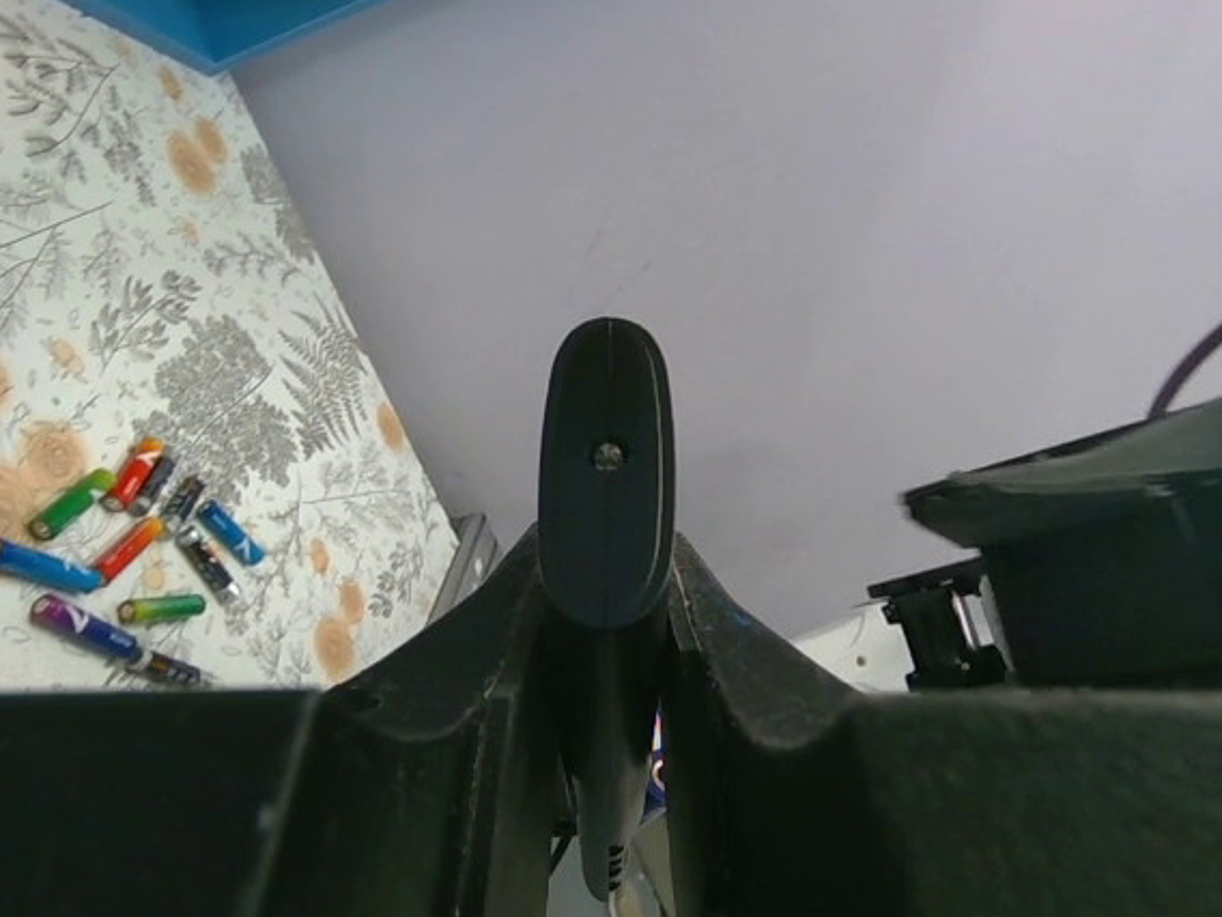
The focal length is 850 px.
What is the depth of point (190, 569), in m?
0.40
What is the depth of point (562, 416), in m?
0.09
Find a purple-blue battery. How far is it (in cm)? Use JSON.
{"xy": [54, 614], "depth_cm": 31.1}
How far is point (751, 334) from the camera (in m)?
0.71
